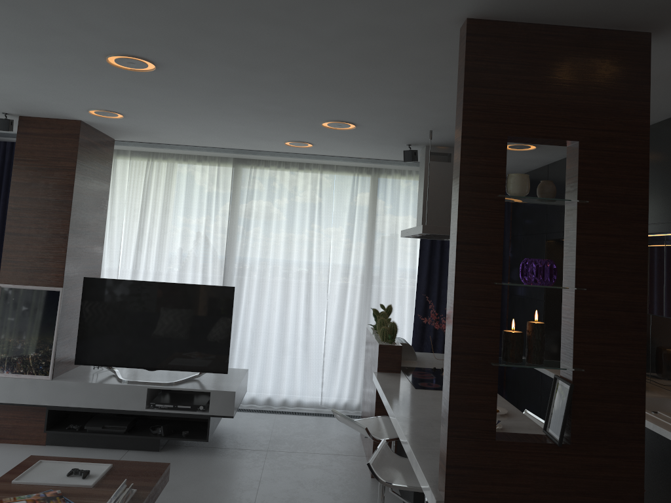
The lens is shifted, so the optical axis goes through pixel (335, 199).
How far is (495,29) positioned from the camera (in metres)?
2.23

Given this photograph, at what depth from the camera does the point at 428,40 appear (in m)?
2.50

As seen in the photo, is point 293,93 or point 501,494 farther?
point 293,93

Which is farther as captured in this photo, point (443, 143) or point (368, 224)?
point (368, 224)

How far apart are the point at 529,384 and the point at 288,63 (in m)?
3.93

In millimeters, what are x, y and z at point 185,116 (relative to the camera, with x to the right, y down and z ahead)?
(-1119, -618, 4306)

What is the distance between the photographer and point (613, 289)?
216cm

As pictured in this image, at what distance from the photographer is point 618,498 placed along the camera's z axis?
2.09 meters

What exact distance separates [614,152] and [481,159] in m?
0.51

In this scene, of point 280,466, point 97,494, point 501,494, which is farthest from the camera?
point 280,466

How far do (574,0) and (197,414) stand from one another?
3871mm

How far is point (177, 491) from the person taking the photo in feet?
12.4

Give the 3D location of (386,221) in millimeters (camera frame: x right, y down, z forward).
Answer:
(553, 228, 6225)

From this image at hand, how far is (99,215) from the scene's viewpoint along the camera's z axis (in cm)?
521

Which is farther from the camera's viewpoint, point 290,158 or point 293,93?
point 290,158

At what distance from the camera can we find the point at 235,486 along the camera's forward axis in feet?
12.9

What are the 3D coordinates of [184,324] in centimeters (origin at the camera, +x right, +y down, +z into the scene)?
(-123, 101, 471)

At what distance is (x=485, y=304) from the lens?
2134mm

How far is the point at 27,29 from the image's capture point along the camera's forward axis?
8.81 ft

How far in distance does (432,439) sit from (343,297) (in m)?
3.29

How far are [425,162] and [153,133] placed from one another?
2.35 metres

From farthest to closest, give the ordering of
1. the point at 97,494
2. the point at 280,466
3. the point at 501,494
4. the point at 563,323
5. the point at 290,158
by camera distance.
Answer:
the point at 290,158
the point at 280,466
the point at 97,494
the point at 563,323
the point at 501,494

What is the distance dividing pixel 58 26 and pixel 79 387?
2.96 m
